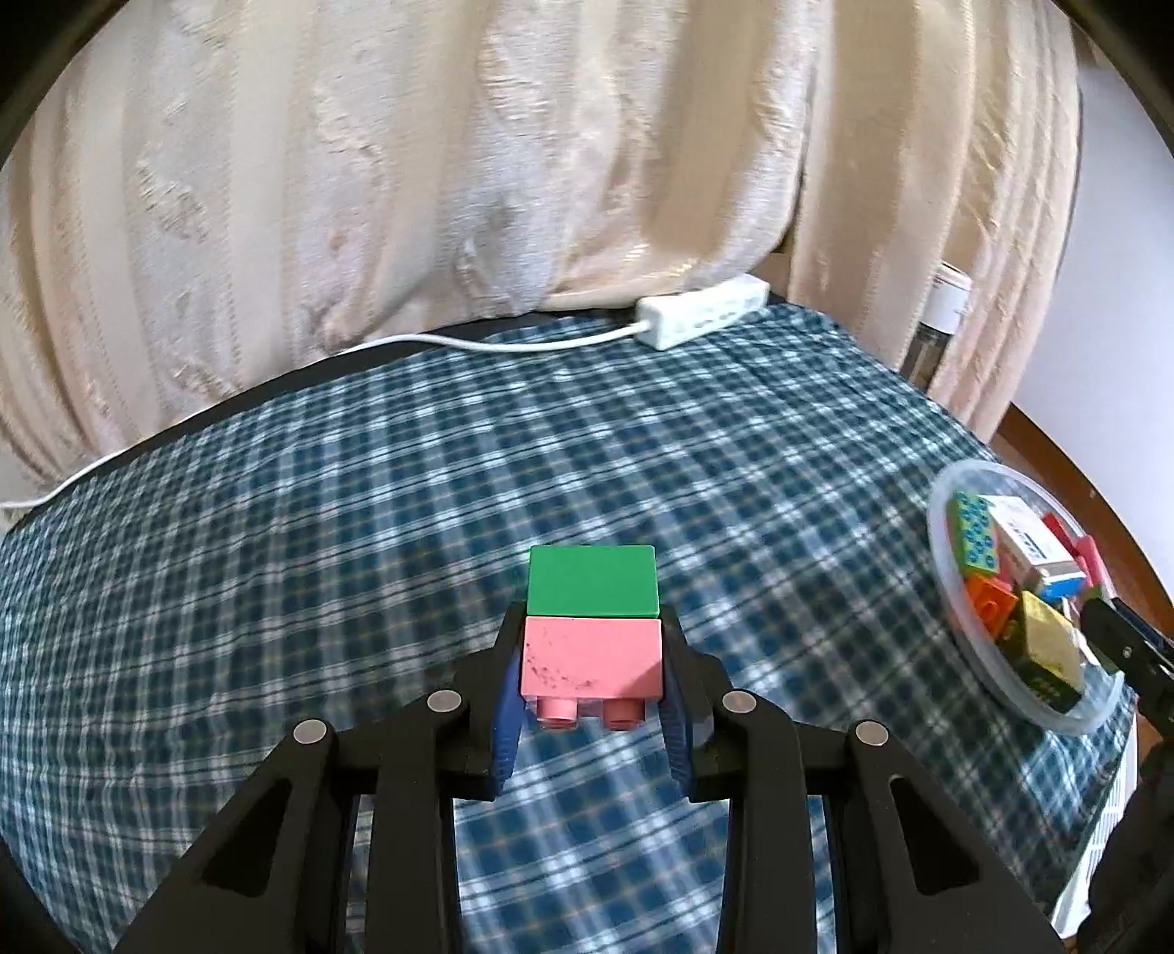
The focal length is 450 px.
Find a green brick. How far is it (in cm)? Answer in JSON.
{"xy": [591, 579], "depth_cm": 10.8}
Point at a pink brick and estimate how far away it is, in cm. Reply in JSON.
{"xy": [591, 660], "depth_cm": 9.6}
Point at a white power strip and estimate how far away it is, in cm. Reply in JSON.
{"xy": [700, 312], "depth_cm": 40.2}
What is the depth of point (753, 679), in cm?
18.8
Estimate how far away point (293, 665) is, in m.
0.182
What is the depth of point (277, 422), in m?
0.323
